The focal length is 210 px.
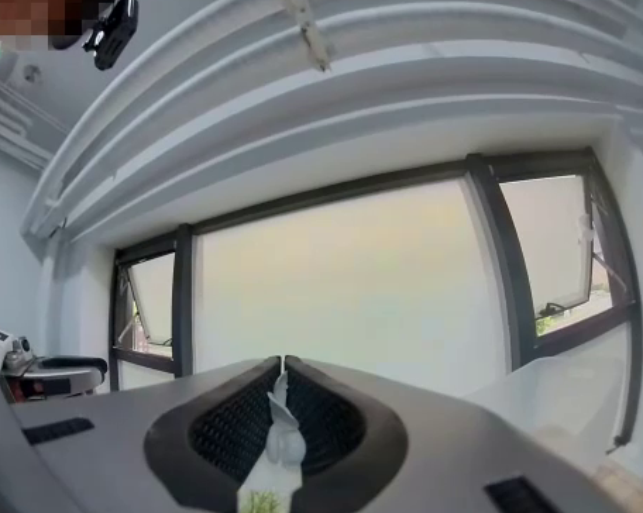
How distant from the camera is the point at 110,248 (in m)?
1.196

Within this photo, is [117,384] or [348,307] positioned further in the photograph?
[117,384]

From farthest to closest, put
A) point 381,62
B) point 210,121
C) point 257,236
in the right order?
point 257,236
point 210,121
point 381,62

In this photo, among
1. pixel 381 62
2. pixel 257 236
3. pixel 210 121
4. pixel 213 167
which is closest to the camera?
pixel 381 62

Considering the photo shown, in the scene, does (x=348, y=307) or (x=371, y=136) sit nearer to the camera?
(x=371, y=136)

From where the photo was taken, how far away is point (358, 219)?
97.6 cm

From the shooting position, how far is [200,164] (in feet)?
2.783

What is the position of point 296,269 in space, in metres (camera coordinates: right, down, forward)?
(-0.115, 0.064, 0.999)

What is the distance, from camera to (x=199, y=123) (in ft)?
2.262

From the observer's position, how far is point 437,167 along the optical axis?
87.1 centimetres

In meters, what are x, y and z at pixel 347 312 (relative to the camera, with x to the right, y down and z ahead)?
(0.115, 0.239, 0.910)

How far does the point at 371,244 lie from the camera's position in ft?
3.090

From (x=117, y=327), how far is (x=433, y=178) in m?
2.271

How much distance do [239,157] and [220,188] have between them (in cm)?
16.1

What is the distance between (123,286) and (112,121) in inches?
51.51

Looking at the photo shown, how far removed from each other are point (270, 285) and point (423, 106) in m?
0.997

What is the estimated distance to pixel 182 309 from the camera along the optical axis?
3.354ft

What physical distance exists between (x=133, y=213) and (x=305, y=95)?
1.119 m

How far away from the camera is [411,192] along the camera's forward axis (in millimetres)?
942

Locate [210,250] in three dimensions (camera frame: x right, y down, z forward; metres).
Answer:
(-0.649, -0.036, 1.146)

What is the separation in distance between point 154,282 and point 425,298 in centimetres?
168.4

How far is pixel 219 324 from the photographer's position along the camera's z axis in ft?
3.421

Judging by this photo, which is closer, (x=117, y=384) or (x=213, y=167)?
(x=213, y=167)
